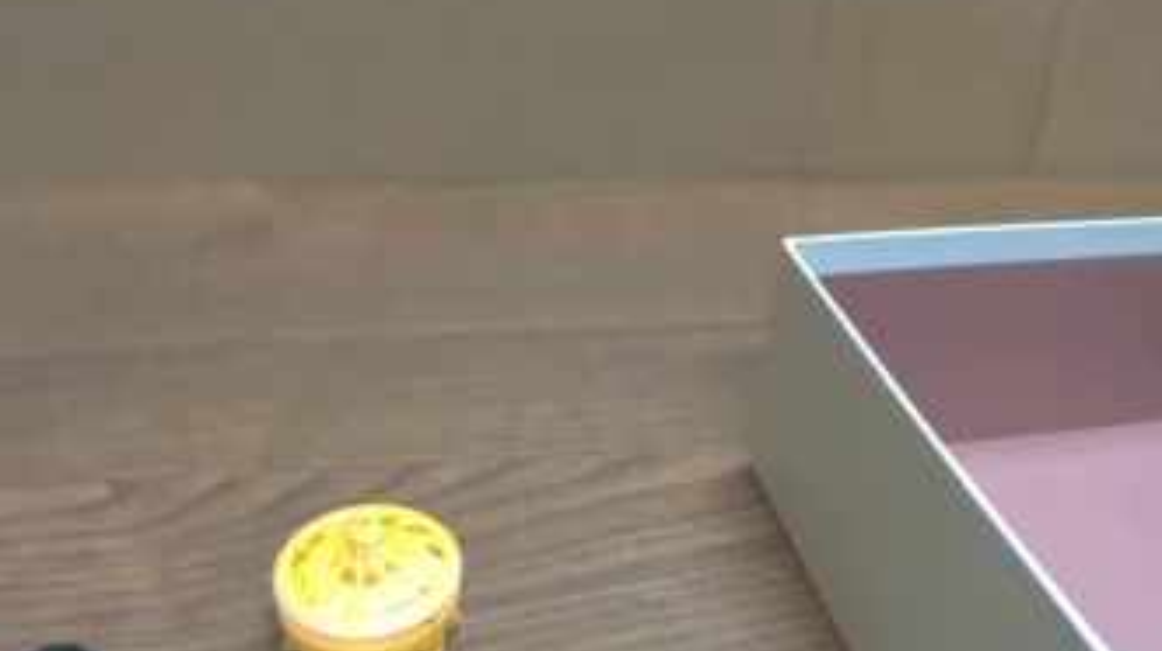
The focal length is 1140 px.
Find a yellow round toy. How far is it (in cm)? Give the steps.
Position in the image: (372, 558)
Endpoints: (274, 596), (456, 596)
Size in the image = 456 - 274 = 182 px
Physical size ≈ 4.9 cm
Depth = focal length × physical size / size in the image = 1140 × 4.9 / 182 = 30.7 cm
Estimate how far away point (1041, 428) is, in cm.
43.6
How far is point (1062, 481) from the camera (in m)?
0.414
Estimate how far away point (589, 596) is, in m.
0.348
